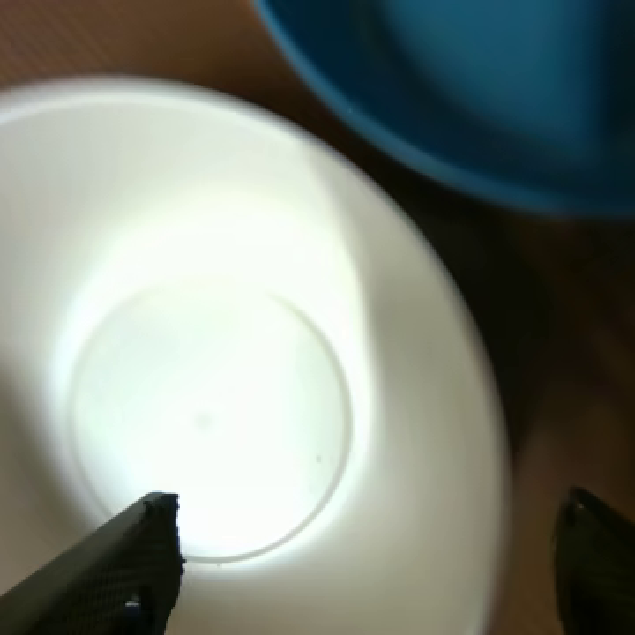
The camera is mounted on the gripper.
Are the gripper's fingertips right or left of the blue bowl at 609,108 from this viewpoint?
Left.

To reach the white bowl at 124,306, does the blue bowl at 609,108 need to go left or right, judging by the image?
Left.

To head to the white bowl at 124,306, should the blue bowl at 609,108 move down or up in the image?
Down.

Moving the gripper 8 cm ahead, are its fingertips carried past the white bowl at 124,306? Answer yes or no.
No.

